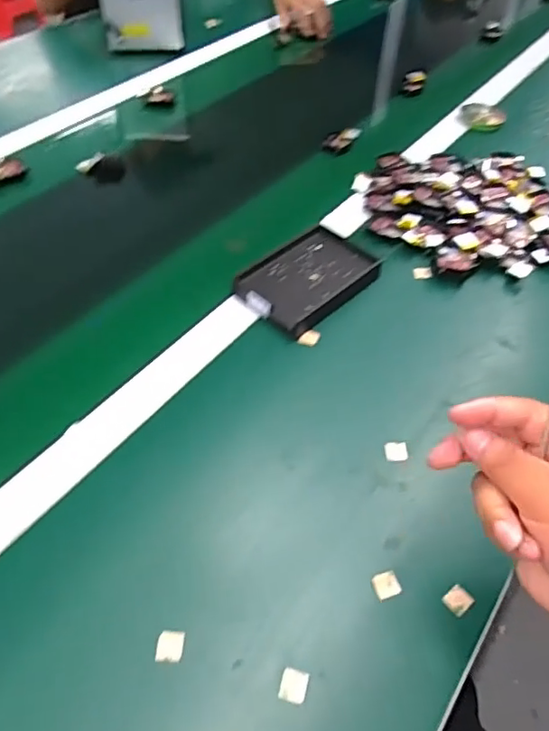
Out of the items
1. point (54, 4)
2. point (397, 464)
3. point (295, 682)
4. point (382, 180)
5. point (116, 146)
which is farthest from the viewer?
point (54, 4)

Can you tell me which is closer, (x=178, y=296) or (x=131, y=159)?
(x=178, y=296)

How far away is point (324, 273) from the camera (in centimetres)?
59.6

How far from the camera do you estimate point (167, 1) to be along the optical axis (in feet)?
3.084

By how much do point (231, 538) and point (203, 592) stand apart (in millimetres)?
43

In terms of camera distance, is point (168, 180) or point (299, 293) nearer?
point (299, 293)

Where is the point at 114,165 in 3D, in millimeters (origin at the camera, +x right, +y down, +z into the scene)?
(-208, -260, 747)

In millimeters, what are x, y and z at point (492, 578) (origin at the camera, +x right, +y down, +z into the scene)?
(153, 149, 402)

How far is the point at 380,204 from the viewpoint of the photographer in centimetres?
69.3

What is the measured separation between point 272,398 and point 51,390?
21.5cm

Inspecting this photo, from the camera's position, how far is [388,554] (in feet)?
1.369

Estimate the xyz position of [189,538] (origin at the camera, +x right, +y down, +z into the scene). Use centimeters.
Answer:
(-6.2, 12.6, 41.8)

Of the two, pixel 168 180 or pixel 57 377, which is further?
pixel 168 180

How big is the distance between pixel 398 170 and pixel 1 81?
76.0 cm

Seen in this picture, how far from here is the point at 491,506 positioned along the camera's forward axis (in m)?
0.327

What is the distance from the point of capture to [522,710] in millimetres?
1024

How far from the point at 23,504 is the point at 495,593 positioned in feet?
1.135

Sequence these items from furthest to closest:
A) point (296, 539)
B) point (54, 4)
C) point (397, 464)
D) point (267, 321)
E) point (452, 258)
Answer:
point (54, 4)
point (452, 258)
point (267, 321)
point (397, 464)
point (296, 539)

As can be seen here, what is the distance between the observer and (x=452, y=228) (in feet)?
2.213

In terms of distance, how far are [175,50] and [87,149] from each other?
0.345 m

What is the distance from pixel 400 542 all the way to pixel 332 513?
0.054m

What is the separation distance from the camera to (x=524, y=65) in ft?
3.309

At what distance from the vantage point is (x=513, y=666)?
104.7 centimetres
